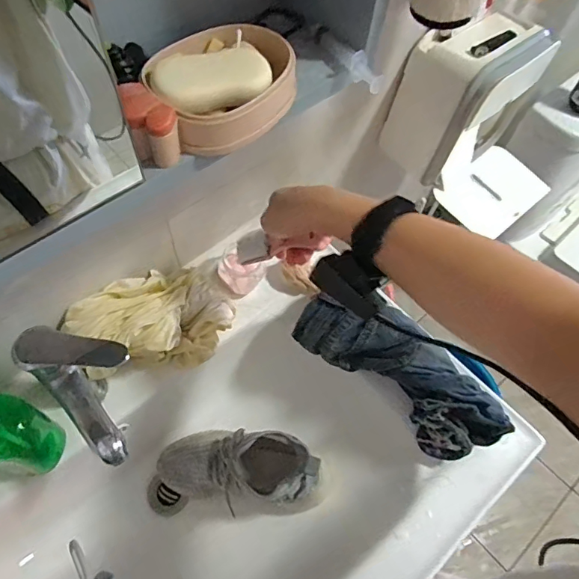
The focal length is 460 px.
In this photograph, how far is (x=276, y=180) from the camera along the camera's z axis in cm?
68.0

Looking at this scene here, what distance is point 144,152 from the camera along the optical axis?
31.2cm

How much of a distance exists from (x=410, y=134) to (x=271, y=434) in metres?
0.51

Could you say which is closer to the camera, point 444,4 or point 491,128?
point 444,4

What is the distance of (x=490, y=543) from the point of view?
1.23 m

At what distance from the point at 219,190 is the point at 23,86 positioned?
0.934ft

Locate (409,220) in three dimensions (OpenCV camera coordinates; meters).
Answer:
(0.094, -0.055, 0.368)

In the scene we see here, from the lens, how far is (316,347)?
605mm

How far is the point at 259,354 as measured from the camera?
692mm

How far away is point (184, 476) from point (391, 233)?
46.6 centimetres

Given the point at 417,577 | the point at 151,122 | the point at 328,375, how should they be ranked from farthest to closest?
the point at 328,375, the point at 417,577, the point at 151,122

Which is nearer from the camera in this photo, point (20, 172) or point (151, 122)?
point (151, 122)

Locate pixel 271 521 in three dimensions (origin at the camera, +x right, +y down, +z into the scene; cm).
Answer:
(-2.8, 31.5, 62.9)

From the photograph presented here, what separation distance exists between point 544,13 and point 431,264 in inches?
41.78

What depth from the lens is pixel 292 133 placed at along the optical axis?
65.3cm

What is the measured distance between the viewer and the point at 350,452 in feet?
2.11

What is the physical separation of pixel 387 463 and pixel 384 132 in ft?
1.71

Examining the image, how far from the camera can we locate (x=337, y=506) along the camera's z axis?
2.060ft

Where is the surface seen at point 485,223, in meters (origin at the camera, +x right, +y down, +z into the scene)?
(0.325, -0.112, 0.788)

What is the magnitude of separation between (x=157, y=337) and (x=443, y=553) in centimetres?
38.9

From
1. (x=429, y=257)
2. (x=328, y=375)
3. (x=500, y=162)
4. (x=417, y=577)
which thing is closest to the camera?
(x=429, y=257)

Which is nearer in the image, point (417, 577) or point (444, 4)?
point (444, 4)

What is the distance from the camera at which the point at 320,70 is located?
0.38 metres
